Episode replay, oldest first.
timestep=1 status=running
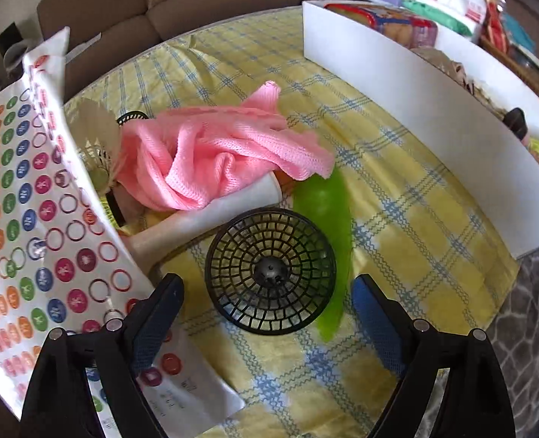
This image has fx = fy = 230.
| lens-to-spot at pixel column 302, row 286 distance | 11.4 centimetres |
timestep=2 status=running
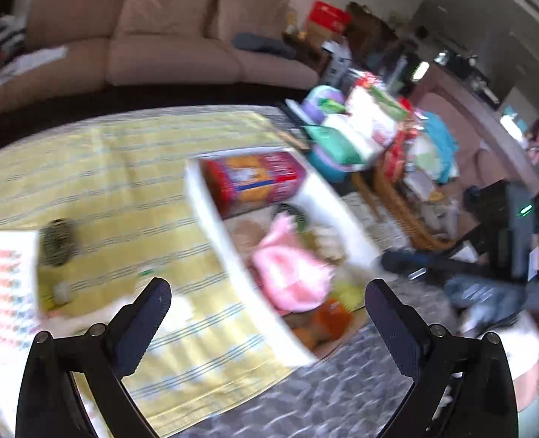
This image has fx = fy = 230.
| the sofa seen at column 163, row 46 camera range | 75.9 centimetres |
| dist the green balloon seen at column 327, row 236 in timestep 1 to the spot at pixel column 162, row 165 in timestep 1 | 9.4 centimetres |
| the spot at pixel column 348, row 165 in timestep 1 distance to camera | 14.6 centimetres |
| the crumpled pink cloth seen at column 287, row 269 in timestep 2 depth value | 25.9 centimetres |
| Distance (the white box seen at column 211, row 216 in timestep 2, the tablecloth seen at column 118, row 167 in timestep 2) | 21.2 centimetres |
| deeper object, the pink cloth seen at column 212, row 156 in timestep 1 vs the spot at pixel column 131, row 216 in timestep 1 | the spot at pixel column 131, row 216 in timestep 1 |
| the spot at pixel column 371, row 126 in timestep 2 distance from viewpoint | 57.9 centimetres |
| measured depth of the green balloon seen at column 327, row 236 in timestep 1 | 12.6 centimetres |
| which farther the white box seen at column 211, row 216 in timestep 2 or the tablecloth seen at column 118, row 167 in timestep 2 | the tablecloth |
